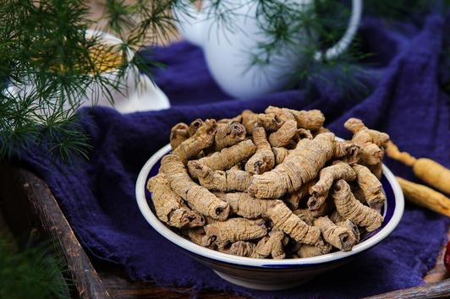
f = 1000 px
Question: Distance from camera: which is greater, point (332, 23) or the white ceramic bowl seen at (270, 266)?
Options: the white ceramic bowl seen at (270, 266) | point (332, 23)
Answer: point (332, 23)

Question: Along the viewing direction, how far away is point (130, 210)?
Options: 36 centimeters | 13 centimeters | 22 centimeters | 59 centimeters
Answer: 59 centimeters

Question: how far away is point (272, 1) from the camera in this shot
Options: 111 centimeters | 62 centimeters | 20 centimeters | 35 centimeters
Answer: 62 centimeters

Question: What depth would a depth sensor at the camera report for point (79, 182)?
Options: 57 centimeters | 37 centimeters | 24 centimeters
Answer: 57 centimeters

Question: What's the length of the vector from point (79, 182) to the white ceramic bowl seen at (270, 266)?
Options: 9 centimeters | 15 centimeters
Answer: 15 centimeters

